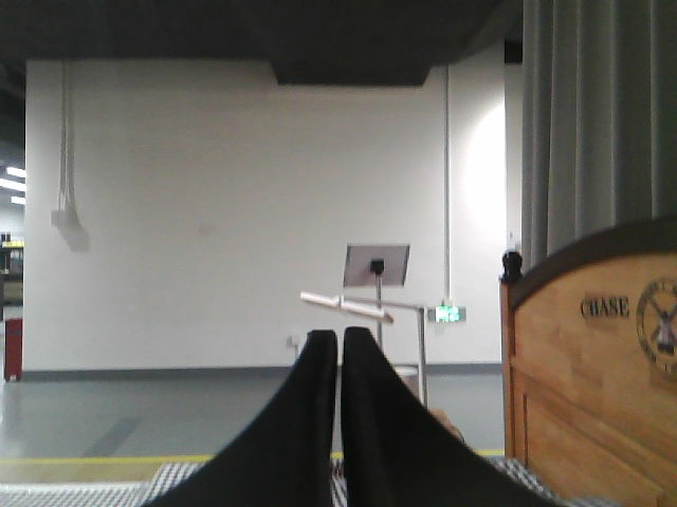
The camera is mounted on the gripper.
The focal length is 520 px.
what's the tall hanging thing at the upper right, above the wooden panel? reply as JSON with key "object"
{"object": "curtain"}

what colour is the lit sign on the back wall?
green

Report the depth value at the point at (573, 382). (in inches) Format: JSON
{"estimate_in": 45.9}

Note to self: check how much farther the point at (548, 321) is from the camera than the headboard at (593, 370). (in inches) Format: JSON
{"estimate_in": 8.5}

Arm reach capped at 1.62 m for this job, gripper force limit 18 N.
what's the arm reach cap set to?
1.62 m

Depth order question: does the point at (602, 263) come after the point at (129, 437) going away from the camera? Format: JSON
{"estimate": false}

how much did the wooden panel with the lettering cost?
Can't tell its price from a photo.

